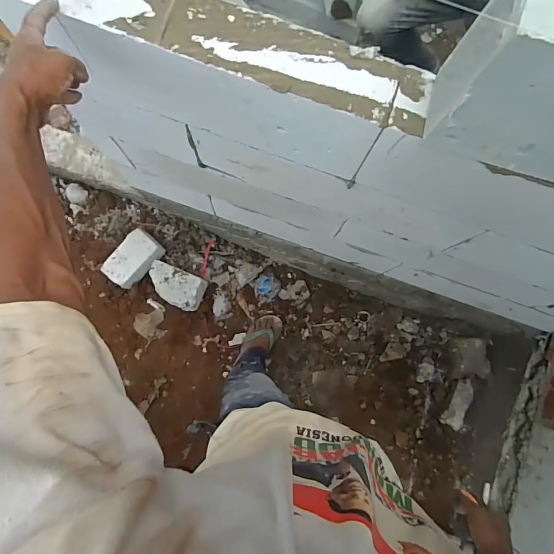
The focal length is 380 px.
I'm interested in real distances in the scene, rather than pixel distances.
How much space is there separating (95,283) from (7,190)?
1179 millimetres

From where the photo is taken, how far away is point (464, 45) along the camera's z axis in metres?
0.44

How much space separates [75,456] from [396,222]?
76.4 cm

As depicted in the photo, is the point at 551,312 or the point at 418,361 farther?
the point at 418,361

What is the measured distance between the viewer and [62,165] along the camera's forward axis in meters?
1.38

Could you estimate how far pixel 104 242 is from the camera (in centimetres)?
149.9

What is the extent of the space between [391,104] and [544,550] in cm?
128.5

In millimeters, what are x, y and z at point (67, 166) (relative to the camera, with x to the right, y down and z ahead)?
(-751, -398, 1378)

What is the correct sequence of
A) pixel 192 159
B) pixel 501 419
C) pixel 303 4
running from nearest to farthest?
pixel 192 159, pixel 501 419, pixel 303 4

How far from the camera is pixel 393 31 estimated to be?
3.699 ft

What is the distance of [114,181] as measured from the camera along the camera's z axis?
4.558 feet

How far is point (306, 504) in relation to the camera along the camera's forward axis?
0.29 meters

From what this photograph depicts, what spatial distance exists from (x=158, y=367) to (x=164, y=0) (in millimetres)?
1202

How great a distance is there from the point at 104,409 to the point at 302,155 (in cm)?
55.1

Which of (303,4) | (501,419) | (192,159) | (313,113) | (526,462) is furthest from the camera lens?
(303,4)

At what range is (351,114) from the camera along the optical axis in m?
0.52

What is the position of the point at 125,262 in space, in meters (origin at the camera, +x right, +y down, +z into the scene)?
(-0.537, -0.050, 1.365)

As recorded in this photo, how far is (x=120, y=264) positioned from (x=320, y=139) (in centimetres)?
99.4

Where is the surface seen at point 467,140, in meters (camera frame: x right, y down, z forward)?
(0.238, -0.171, 0.482)

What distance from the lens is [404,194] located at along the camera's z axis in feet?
2.32

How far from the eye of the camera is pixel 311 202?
87.3cm

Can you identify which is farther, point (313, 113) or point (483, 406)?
point (483, 406)
